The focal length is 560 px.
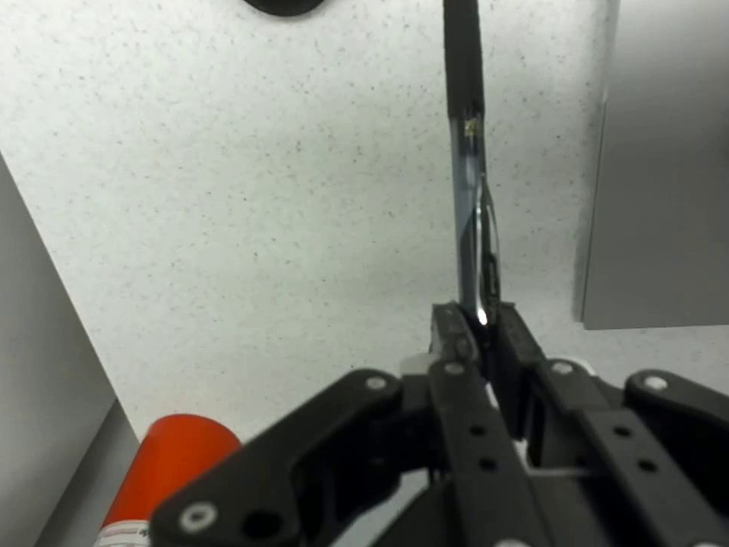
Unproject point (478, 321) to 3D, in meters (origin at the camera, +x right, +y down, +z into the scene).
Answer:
(0.034, 0.014, 0.164)

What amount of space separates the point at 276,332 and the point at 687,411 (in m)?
0.312

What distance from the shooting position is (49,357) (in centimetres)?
45.8

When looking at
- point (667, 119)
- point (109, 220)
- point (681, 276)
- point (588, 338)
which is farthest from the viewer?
point (588, 338)

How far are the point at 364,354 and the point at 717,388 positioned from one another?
9.84 inches

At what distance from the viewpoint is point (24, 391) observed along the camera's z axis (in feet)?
1.423

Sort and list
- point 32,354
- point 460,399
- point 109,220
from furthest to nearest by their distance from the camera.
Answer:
point 32,354
point 109,220
point 460,399

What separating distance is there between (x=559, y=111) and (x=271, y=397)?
0.950ft

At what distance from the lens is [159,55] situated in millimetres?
291

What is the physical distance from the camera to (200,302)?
38.4cm

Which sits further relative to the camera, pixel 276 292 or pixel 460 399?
pixel 276 292

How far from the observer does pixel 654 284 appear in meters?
0.327

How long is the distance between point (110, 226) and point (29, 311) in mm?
134

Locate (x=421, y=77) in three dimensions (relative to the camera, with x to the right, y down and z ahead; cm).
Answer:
(2.9, -10.0, 28.6)

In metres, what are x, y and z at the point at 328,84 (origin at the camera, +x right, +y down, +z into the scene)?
(-0.019, -0.099, 0.292)

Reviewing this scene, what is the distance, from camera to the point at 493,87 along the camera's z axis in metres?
0.286

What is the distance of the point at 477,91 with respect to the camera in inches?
6.14

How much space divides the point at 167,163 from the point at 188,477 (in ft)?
0.742

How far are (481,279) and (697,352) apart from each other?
0.945ft

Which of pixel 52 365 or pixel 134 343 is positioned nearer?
pixel 134 343

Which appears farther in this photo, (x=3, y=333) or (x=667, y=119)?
(x=3, y=333)

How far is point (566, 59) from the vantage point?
27.6 cm

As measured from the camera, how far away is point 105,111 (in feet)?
1.019
